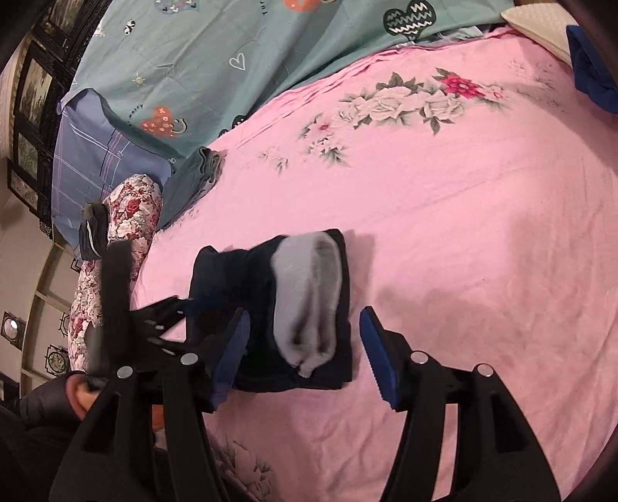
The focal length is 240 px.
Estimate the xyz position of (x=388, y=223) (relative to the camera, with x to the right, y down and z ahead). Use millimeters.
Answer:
(81, -28, 221)

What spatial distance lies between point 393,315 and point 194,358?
152 millimetres

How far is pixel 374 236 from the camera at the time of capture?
224 mm

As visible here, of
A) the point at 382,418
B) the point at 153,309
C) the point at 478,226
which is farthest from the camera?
the point at 153,309

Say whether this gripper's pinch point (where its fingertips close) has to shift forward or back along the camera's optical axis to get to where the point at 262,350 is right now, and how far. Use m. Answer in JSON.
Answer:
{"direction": "forward", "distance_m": 0.055}

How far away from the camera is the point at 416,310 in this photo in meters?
0.168

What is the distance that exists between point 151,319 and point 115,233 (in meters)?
0.661

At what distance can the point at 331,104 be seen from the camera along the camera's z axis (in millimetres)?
385

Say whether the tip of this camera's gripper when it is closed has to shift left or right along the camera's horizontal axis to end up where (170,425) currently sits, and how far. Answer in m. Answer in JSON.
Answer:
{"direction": "left", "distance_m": 0.037}

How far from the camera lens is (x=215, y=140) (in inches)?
24.04

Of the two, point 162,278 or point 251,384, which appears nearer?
point 251,384

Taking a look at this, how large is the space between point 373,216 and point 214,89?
56.3cm

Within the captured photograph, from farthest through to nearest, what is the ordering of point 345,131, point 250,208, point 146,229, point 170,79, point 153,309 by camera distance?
point 146,229 → point 170,79 → point 250,208 → point 345,131 → point 153,309

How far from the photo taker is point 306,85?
1.447 ft

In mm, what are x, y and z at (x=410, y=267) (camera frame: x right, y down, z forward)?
(89, 13, 188)

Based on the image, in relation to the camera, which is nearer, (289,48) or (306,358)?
(306,358)

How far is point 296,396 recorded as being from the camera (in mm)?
181

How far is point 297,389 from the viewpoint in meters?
0.184

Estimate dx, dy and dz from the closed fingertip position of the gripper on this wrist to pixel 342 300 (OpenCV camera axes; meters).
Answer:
(0.028, 0.003, 0.061)

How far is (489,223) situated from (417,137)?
0.484 ft

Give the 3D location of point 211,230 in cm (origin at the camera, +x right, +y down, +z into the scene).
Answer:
(-18.2, -4.2, 43.2)

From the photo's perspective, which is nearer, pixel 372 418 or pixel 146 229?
pixel 372 418

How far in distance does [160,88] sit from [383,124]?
61.6 centimetres

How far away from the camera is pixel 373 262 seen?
0.693ft

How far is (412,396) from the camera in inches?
2.34

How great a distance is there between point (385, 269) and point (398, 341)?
0.395ft

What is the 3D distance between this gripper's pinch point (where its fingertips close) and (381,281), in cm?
9.5
